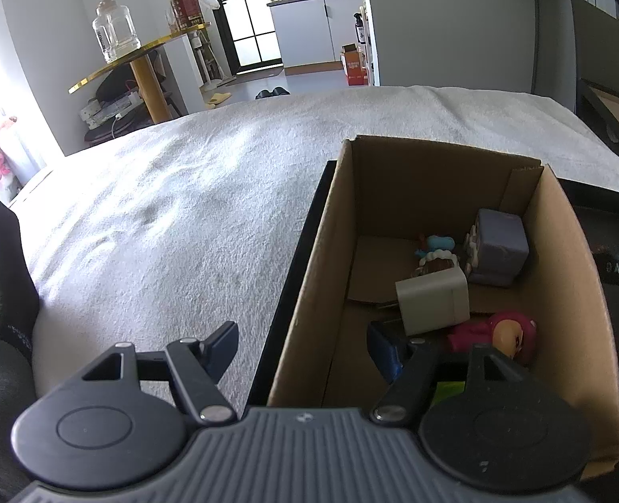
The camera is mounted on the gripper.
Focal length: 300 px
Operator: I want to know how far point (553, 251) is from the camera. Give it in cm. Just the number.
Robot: 13
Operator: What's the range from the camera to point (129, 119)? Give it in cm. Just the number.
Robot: 106
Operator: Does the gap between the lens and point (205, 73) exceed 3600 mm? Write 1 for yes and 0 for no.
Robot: 0
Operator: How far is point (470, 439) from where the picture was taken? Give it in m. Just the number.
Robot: 0.05
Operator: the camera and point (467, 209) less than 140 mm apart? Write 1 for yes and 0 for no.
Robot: 0
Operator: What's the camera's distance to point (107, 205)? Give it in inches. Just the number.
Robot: 16
